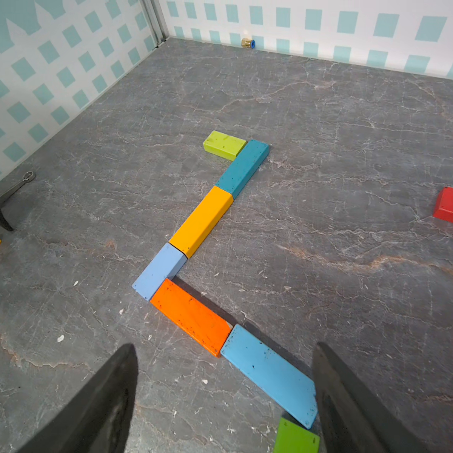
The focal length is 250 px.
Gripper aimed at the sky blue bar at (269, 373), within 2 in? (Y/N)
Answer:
N
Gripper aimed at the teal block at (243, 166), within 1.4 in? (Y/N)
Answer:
Y
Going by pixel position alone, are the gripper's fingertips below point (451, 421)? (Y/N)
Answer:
N
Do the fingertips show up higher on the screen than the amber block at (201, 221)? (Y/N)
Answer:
N
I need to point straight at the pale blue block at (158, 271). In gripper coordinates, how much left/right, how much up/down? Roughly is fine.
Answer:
left 8 cm, down 9 cm
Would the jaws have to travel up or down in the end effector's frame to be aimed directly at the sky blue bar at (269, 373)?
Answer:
down
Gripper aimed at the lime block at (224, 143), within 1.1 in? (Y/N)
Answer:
Y
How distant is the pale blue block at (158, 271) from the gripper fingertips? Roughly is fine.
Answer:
20 cm
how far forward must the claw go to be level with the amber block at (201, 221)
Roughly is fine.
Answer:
21 cm
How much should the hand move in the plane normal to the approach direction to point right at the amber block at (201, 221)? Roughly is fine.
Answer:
left 3 cm, down 5 cm
